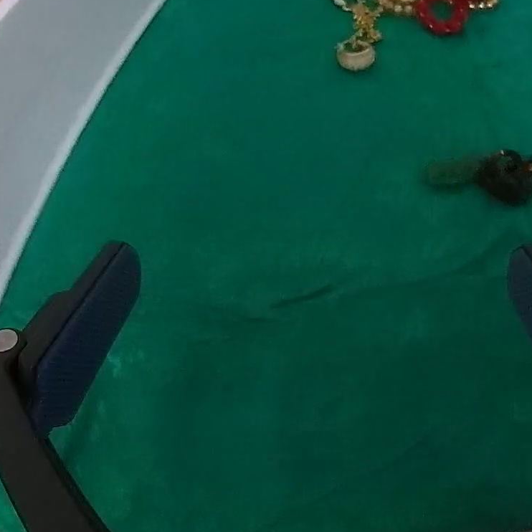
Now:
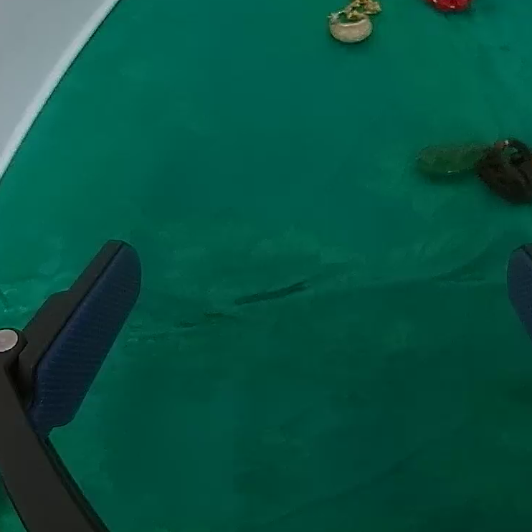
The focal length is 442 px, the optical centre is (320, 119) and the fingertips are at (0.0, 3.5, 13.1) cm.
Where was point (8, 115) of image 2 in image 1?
[44, 152]
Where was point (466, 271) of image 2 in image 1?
[470, 267]
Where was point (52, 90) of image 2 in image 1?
[83, 128]
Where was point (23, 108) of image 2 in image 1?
[57, 145]
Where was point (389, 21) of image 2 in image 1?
[390, 47]
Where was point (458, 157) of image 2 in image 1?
[459, 169]
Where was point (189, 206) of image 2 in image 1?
[221, 226]
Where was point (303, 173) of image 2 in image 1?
[322, 191]
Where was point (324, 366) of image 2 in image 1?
[350, 358]
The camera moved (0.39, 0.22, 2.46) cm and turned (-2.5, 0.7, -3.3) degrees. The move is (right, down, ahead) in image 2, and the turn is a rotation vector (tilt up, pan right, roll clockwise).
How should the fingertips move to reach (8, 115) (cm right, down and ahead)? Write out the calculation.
Same point in image 1: (44, 152)
Lens distortion: too large to triangulate
Depth by eye ≈ 19.4 cm
Right of the camera ≈ -16.7 cm
Down from the camera ≈ -0.2 cm
Offset = (right, down, depth) − fingertips = (-16.7, -0.2, 19.4) − (0.0, 3.5, 13.1) = (-16.7, -3.7, 6.3) cm
Between the fingers? no
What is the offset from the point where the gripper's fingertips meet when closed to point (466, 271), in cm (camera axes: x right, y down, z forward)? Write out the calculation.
Same point in image 1: (470, 267)
Lens distortion: too large to triangulate
Depth by eye ≈ 15.9 cm
Right of the camera ≈ 5.7 cm
Down from the camera ≈ 5.9 cm
Offset = (right, down, depth) − fingertips = (5.7, 5.9, 15.9) − (0.0, 3.5, 13.1) = (5.7, 2.4, 2.8) cm
Between the fingers? no
